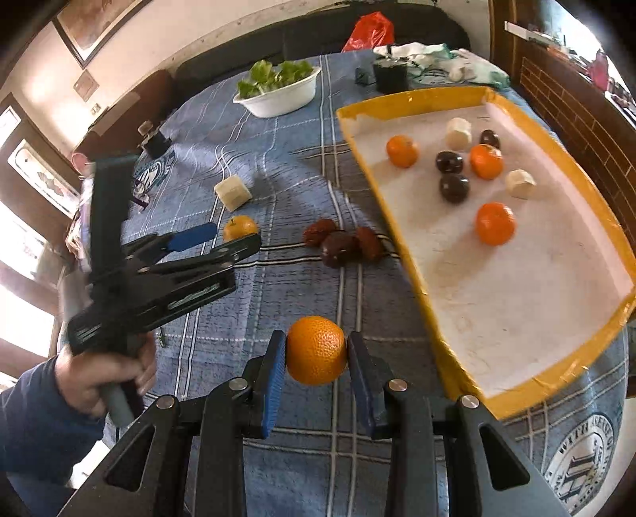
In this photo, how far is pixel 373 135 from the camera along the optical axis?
254 millimetres

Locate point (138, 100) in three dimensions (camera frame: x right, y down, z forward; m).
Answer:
(-1.143, -1.135, 0.961)

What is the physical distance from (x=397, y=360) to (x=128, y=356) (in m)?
0.183

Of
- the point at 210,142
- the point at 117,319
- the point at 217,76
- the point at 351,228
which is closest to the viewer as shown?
the point at 117,319

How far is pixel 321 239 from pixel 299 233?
32 mm

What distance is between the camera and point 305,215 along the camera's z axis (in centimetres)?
23.8

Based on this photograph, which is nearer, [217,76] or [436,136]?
[436,136]

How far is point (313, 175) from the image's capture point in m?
0.227

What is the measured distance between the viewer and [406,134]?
24.2 centimetres

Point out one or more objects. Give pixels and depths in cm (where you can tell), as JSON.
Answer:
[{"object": "orange", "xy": [316, 350], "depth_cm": 11.0}, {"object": "yellow-walled tray", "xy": [406, 257], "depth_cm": 14.4}, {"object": "dark blue sleeve", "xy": [36, 434]}, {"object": "blue checked cloth", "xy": [278, 167], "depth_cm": 24.6}]

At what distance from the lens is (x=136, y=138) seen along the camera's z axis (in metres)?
1.048

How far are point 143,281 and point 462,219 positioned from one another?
0.803ft

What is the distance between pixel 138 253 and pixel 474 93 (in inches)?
17.15

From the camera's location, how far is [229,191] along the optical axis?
0.812 feet

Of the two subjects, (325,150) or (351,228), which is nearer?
(351,228)

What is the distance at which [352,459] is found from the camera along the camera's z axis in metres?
0.132

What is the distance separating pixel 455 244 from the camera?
176 mm

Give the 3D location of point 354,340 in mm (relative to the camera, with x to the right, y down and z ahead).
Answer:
(19, 31, 111)
